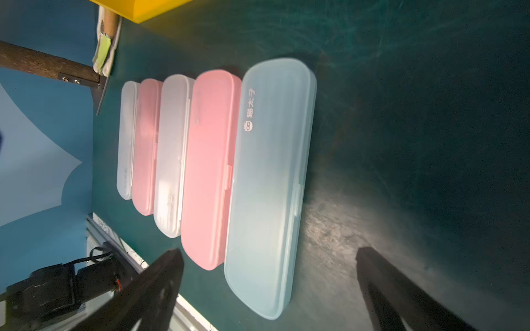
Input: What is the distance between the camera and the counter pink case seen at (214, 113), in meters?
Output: 0.206 m
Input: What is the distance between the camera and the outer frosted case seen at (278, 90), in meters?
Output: 0.159 m
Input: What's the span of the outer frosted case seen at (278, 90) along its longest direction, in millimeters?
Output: 214 mm
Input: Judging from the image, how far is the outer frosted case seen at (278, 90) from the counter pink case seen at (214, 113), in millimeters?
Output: 83 mm
